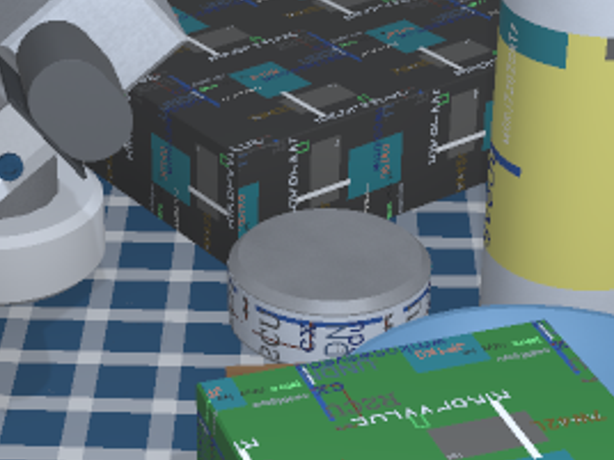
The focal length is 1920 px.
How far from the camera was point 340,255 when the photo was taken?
81.0 centimetres

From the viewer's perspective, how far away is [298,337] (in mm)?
784

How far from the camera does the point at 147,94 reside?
882 millimetres

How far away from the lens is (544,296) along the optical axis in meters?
0.785

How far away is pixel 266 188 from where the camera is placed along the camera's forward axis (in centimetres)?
85.0
